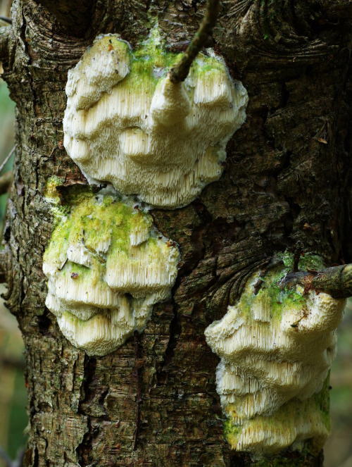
est. distance the fungus cap located at (x=151, y=120) to the spot at (x=306, y=137) (cm):
9.7
the fungus cap located at (x=151, y=120) z-depth (cm):
40.6
range to the spot at (x=306, y=137) (cm):
44.6
the spot at (x=104, y=232) distance from lens (cm):
43.7
estimated 3D distance, the spot at (x=104, y=232) to the spot at (x=86, y=245) (cm):
1.3
the spot at (x=86, y=245) camera range (cm):
43.9
